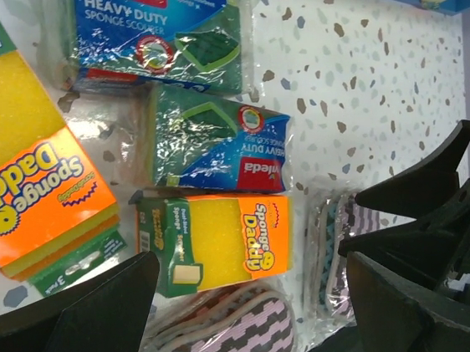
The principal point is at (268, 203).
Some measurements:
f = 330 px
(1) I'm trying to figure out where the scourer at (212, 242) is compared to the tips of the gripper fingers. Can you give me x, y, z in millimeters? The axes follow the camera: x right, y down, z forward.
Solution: (-36, 5, 103)
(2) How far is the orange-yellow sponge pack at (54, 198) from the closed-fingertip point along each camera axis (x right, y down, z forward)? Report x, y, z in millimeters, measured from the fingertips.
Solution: (-113, -27, 35)
